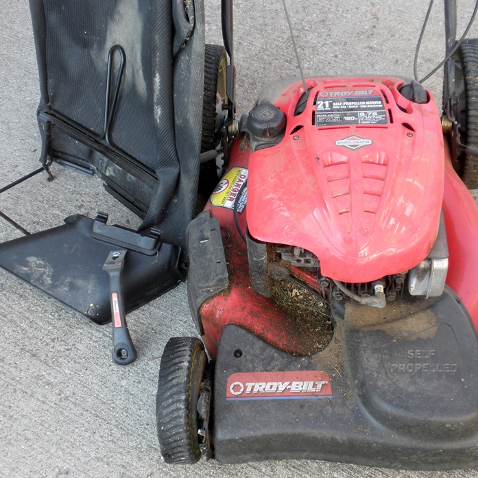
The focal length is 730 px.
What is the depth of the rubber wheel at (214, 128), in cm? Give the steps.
Endpoints: (216, 44), (210, 191)
Actual span ≈ 30.5 cm
Span in the image = √((216 - 210)² + (191 - 44)²) = 147 px
Distance = focal length × actual span / span in the image = 730 × 30.5 / 147 = 151.5 cm
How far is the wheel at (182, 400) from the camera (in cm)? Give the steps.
Endpoints: (184, 336), (176, 464)
Actual span ≈ 20.9 cm
Span in the image = √((184 - 176)² + (464 - 336)²) = 128 px
Distance = focal length × actual span / span in the image = 730 × 20.9 / 128 = 119.2 cm
